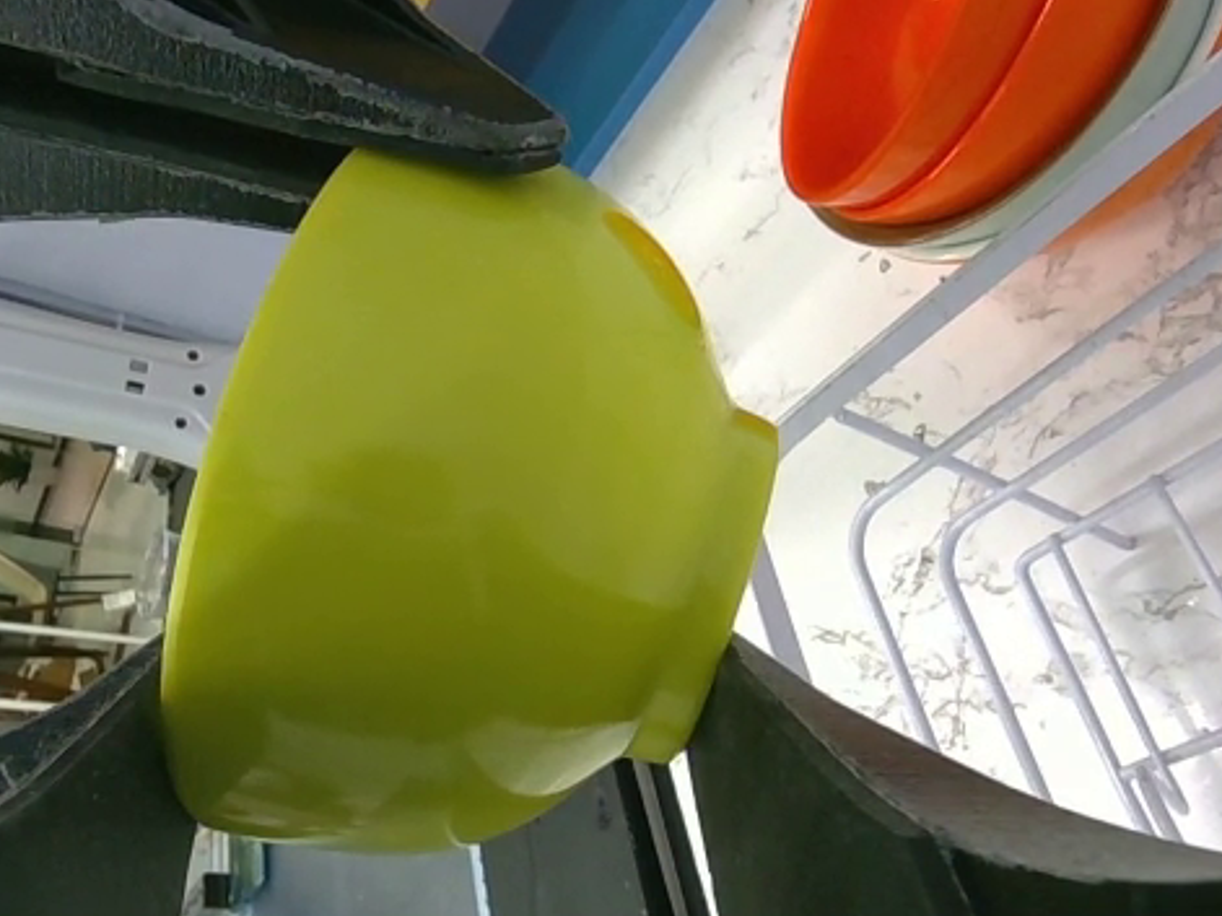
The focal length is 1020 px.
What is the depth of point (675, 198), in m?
0.502
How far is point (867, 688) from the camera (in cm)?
34.6
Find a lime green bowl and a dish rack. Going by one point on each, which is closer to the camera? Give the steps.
Lime green bowl: pixel (470, 543), depth: about 10.8 cm
Dish rack: pixel (1137, 512), depth: about 27.9 cm
Comparison: 10.8 < 27.9
Answer: lime green bowl
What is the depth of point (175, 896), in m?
0.118
